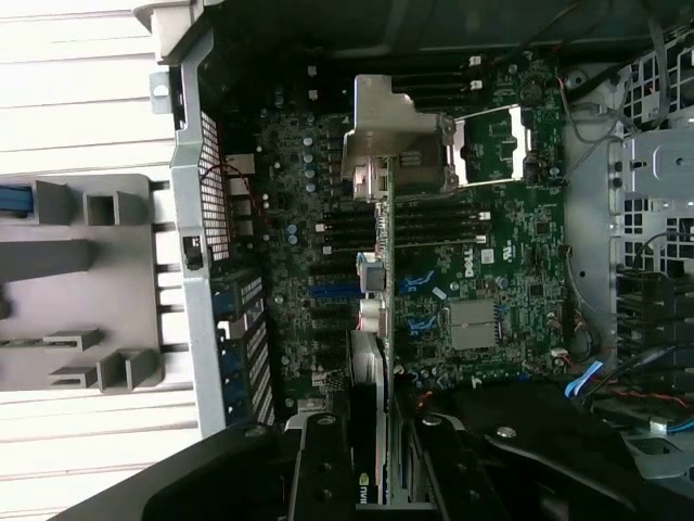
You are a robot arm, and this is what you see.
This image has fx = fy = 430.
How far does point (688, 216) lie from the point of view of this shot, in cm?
About 33.3 cm.
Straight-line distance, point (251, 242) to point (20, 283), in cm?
About 23.1 cm.
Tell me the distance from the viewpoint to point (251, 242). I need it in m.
About 0.388 m.
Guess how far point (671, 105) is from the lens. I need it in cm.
About 34.3 cm.
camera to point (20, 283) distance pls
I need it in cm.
About 40.6 cm.
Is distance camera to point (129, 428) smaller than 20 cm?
Nope.
